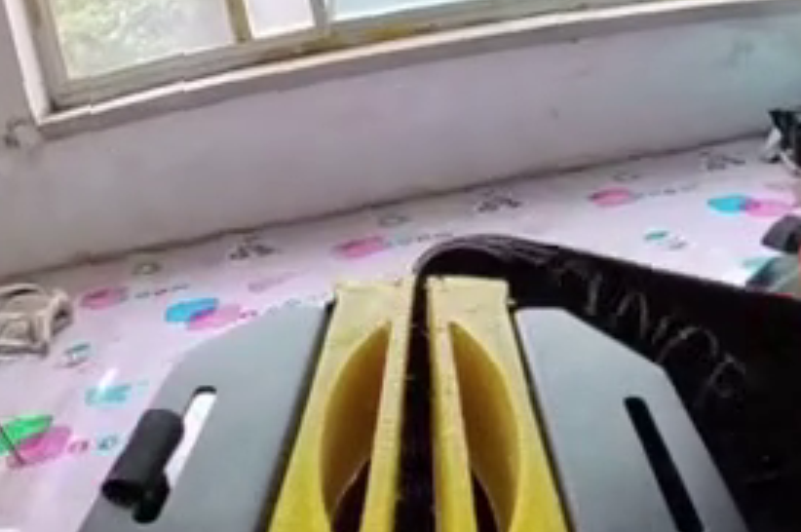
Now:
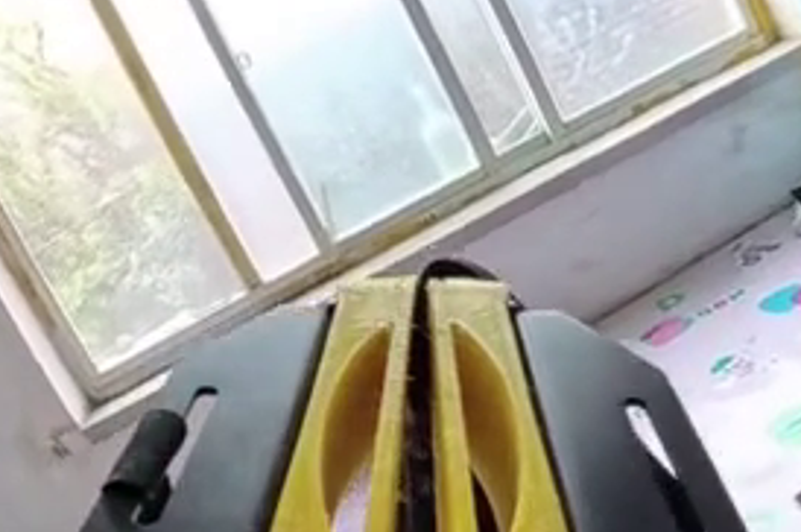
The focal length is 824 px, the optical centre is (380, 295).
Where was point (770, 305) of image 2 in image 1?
[718, 204]
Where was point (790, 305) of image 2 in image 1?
[736, 209]
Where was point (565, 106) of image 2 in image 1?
out of view
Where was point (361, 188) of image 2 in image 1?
out of view
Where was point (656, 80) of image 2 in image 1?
out of view
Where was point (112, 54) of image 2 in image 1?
out of view
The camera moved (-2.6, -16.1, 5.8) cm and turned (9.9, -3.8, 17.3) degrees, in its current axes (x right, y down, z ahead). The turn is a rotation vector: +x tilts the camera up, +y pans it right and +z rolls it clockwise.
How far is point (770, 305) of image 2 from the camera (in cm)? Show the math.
Match in image 1: (718, 204)
Lens distortion: too large to triangulate
Estimated depth ≈ 164.6 cm
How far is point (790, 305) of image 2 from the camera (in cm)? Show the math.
Match in image 1: (736, 209)
Lens distortion: too large to triangulate
Estimated depth ≈ 159.9 cm
